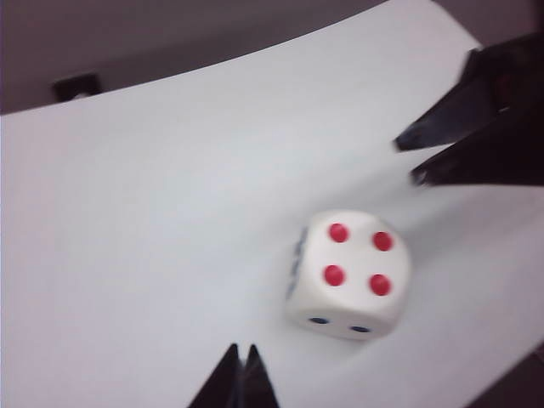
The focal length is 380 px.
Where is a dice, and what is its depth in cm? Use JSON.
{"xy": [352, 268], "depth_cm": 26.9}
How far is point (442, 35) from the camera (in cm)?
54.7
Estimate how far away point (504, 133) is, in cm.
20.7
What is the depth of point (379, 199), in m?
0.40
